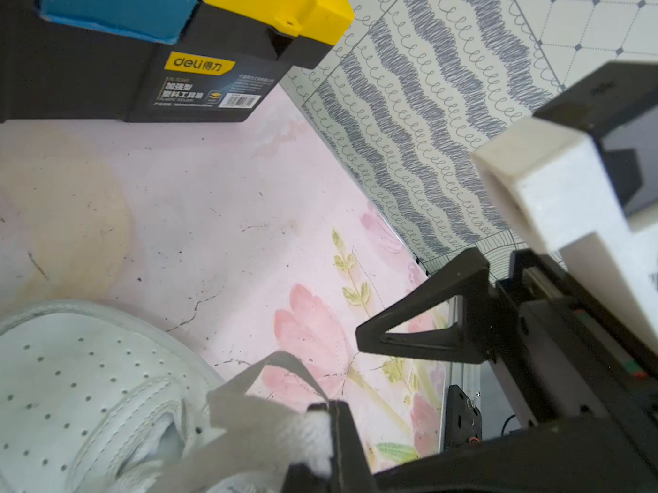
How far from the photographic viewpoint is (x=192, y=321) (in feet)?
0.775

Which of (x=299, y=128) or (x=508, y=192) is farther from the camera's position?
(x=299, y=128)

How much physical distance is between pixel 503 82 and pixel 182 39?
39.2 centimetres

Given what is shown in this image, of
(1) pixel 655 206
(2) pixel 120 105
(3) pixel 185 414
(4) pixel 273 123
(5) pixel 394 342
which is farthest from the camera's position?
(4) pixel 273 123

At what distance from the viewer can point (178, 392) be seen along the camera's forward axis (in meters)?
0.157

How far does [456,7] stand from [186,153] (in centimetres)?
35.7

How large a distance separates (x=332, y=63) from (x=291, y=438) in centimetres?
49.9

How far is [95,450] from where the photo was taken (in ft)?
0.417

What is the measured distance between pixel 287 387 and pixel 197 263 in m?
0.124

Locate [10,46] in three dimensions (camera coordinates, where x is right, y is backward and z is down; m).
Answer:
(-0.156, -0.152, -0.092)

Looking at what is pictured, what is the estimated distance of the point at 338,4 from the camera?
0.242 meters

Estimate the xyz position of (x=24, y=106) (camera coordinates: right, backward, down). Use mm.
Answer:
(-188, -192, -81)

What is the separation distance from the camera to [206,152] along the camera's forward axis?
0.302m

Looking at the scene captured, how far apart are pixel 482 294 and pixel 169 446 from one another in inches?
6.58

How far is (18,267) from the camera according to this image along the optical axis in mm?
179

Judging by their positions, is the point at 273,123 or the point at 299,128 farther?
the point at 299,128

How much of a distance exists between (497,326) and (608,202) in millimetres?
112

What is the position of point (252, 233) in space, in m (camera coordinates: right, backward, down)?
(-0.074, -0.305, -0.012)

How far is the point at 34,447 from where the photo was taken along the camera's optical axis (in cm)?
11.9

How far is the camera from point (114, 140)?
24.4cm

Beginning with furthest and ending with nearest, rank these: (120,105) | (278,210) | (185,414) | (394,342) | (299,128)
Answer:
1. (299,128)
2. (278,210)
3. (120,105)
4. (394,342)
5. (185,414)

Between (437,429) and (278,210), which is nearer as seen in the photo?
(278,210)

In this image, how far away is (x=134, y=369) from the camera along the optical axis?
0.501 ft
